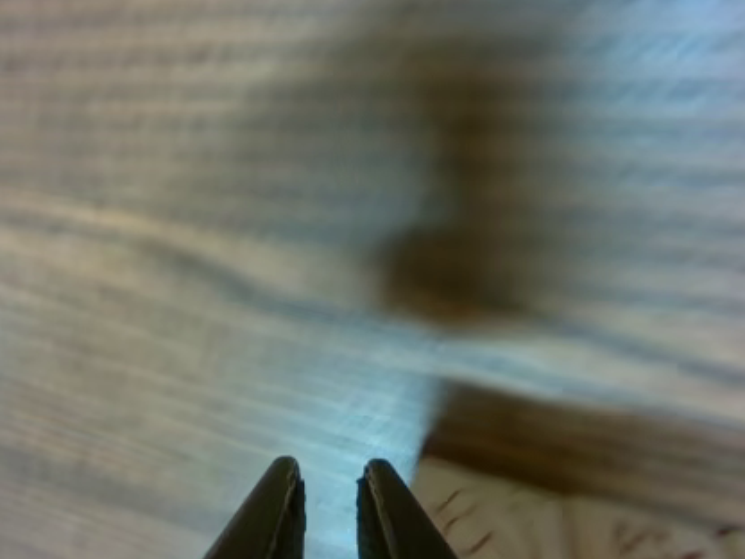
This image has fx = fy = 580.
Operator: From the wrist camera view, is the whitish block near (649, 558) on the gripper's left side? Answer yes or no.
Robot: no
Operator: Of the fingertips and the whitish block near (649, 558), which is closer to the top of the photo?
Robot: the fingertips
